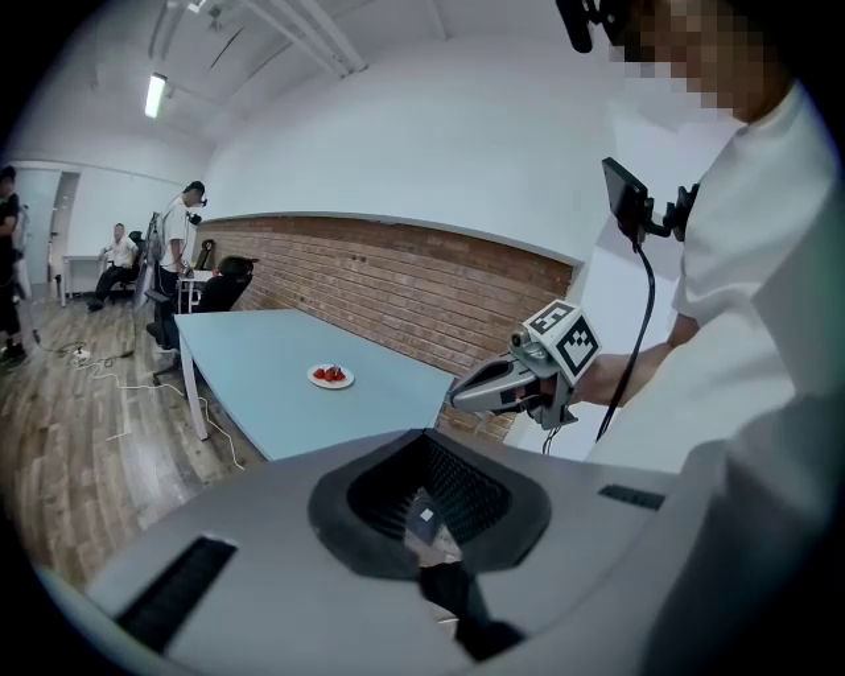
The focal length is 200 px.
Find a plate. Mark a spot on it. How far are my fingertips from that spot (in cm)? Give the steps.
Where the fingertips would meet: at (436, 426), depth: about 11.0 cm
Plate: at (350, 376), depth: about 65.1 cm
Ahead = object depth - fingertip depth = 65.1 - 11.0 = 54.1 cm
Right of the fingertips: about -25.4 cm
Down from the fingertips: about 9.1 cm
Distance = sqrt(ahead^2 + right^2 + down^2) = sqrt(54.1^2 + (-25.4)^2 + 9.1^2) = 60.5 cm
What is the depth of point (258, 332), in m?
0.752
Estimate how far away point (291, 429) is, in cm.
37.0
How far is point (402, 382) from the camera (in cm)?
75.0
